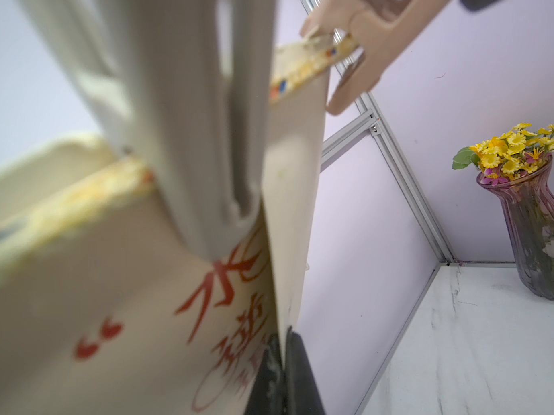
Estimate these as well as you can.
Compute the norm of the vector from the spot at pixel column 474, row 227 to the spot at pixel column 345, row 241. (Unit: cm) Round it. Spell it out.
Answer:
thirty-one centimetres
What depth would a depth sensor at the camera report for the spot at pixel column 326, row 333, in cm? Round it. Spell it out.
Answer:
forty-nine centimetres
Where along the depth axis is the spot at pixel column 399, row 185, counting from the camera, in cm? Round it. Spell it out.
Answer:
sixty-five centimetres
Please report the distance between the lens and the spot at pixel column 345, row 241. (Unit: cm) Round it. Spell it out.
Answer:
fifty-five centimetres
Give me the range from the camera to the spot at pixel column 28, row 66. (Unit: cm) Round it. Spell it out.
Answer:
thirty-three centimetres
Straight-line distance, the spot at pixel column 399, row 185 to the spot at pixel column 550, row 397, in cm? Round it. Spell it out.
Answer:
forty-two centimetres
